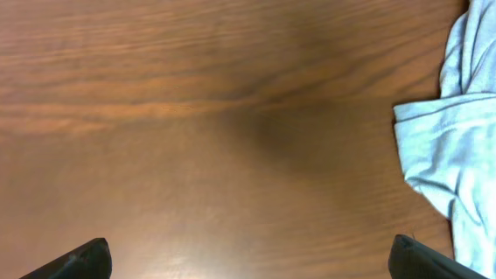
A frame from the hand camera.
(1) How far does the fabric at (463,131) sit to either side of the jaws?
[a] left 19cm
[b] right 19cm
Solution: b
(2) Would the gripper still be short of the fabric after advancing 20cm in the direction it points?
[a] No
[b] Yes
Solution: a
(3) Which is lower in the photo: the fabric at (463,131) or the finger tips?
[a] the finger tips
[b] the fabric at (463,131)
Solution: a
